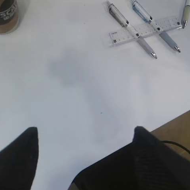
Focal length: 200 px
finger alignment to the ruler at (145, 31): right by 12.3 cm, then up by 3.9 cm
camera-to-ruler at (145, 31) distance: 39.4 cm
